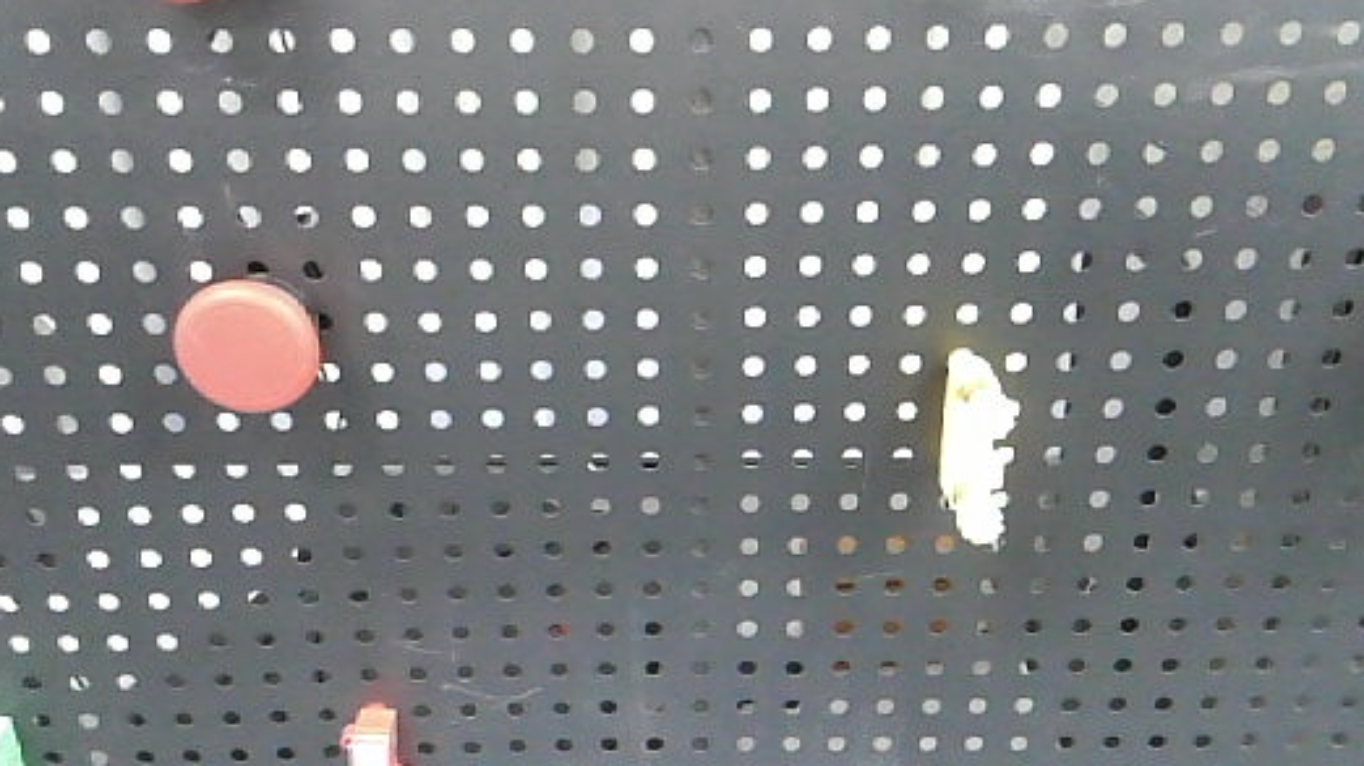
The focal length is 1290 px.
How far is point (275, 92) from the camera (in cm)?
34.8
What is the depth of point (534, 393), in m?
0.389
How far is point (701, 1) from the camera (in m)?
0.339
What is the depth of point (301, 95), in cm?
34.7
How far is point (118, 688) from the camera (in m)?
0.433
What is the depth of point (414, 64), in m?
0.345
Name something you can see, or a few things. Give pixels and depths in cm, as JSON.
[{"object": "black perforated pegboard panel", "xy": [1213, 749], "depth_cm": 45.1}]
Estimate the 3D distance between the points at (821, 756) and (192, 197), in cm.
27.1
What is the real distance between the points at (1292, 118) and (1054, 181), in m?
0.067
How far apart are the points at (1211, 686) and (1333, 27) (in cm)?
21.5
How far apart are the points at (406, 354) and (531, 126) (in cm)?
7.7
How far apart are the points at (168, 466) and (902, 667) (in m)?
0.244
